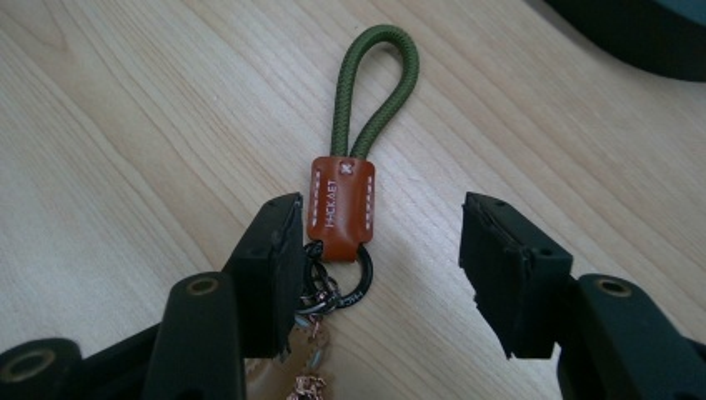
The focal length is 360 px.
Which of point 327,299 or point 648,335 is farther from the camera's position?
point 327,299

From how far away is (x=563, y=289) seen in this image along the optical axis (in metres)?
0.070

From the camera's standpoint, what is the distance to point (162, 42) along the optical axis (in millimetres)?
163

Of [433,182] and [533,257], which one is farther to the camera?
[433,182]

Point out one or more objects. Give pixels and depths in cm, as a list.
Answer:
- keychain [347,200]: 13.7 cm

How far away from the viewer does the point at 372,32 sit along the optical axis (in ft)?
0.511

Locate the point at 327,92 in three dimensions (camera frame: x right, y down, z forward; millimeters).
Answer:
(-11, -47, 160)

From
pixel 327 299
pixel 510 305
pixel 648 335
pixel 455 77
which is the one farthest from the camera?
pixel 455 77

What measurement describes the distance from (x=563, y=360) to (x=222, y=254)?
0.120 m

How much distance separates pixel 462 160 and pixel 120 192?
143 mm

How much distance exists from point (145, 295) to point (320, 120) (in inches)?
3.92

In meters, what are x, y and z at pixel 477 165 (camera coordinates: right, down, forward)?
(0.053, -0.014, 0.155)

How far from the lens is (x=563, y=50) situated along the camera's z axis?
0.551 ft

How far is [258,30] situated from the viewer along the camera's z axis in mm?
166

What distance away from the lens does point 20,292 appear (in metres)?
0.139

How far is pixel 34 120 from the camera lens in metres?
0.154

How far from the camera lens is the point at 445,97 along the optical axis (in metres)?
0.161

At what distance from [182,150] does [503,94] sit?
0.469 feet
